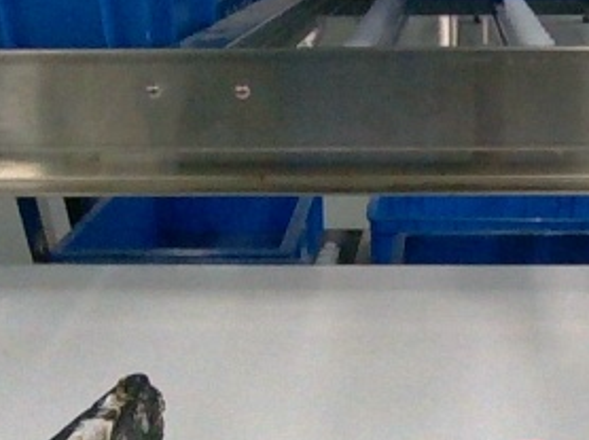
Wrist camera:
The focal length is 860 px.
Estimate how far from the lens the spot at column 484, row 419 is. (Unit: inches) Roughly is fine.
Roughly 19in.
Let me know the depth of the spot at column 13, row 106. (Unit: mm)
Estimated at 581mm.
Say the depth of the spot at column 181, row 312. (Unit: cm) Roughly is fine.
Roughly 61cm from the viewpoint.
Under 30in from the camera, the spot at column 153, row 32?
Yes.
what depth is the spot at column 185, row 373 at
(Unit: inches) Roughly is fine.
I'd estimate 22in.
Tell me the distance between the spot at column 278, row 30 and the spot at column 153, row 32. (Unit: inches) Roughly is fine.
It's about 6in.
